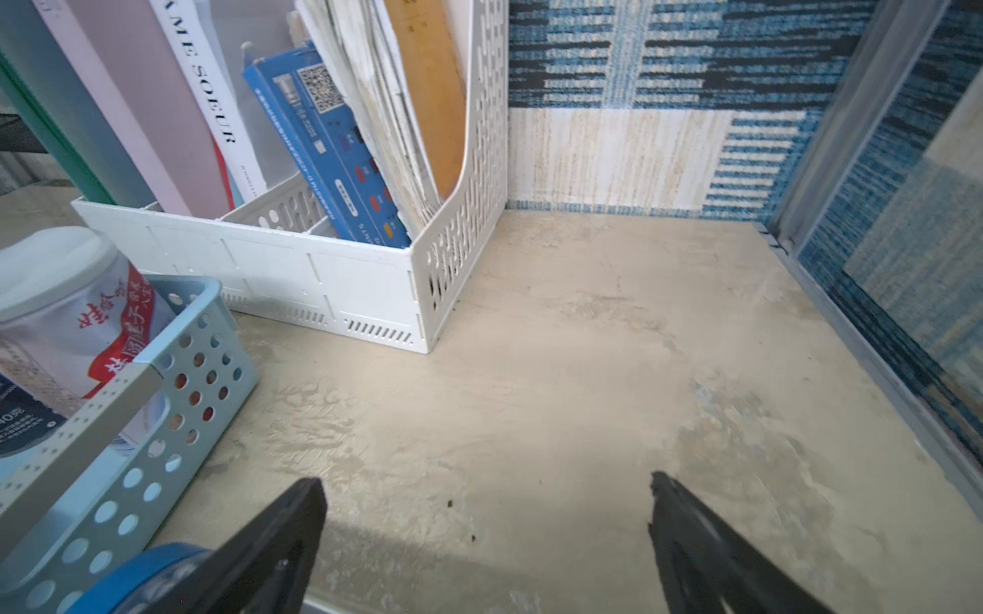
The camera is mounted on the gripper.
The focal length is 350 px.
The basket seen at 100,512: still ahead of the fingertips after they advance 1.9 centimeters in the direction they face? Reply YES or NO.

YES

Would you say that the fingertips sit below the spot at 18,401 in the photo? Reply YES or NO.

YES

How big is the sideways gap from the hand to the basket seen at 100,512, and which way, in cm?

17.9 centimeters left

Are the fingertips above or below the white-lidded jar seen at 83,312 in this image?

below

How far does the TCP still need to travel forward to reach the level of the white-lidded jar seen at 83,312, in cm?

7.8 centimeters

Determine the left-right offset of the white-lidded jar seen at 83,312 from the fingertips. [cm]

19.0 centimeters left

